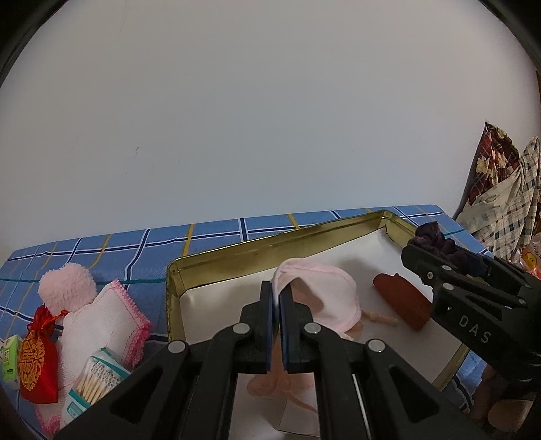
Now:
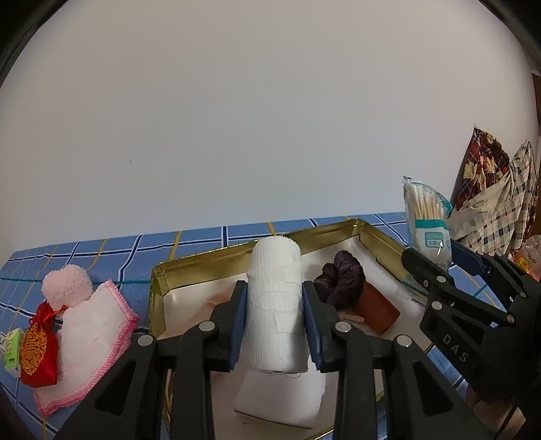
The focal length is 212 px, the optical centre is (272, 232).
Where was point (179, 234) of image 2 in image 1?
[192, 227]
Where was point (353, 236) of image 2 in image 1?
[379, 228]
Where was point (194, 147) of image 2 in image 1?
[209, 132]
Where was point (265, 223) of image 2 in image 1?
[285, 214]
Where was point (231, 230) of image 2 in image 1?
[250, 222]
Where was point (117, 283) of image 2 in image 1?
[124, 283]
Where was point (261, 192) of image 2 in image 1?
[280, 181]
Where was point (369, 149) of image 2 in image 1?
[389, 140]
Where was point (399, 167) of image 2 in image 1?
[417, 160]
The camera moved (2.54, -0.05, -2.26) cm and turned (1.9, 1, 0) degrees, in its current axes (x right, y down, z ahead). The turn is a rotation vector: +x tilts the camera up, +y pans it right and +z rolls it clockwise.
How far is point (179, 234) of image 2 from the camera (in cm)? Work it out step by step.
Same point in image 1: (192, 227)
Lens distortion: too large to triangulate
Depth by eye ≈ 33.4 cm
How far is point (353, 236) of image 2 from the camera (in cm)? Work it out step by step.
Same point in image 1: (379, 228)
Lens distortion: too large to triangulate
Depth by eye ≈ 28.3 cm
